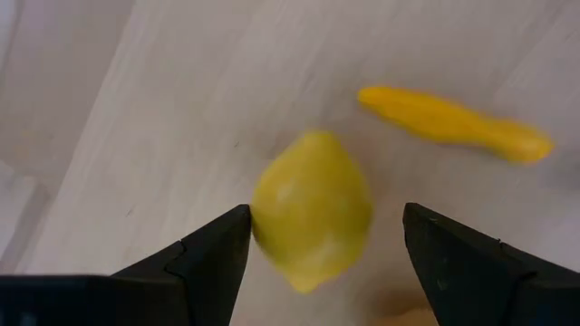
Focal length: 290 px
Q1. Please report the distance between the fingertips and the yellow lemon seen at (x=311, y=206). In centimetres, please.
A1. It measures 1.4 cm.

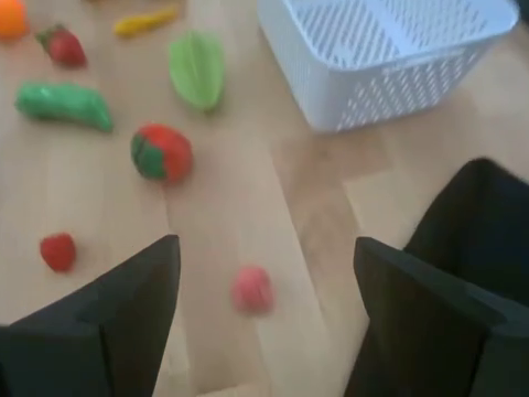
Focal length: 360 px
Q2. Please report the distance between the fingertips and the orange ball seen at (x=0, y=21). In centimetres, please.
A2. It measures 40.2 cm.

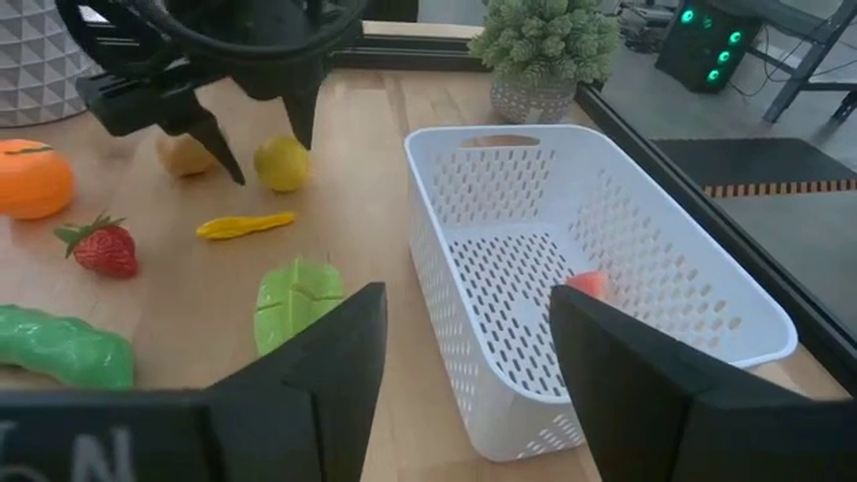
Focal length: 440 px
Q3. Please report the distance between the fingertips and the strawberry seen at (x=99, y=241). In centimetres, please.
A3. It measures 26.3 cm.

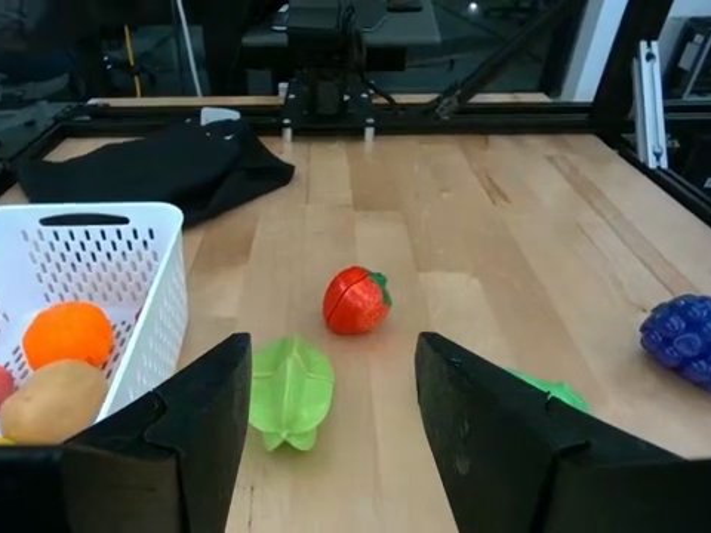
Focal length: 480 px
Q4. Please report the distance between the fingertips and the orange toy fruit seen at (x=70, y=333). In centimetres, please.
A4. It measures 23.2 cm.

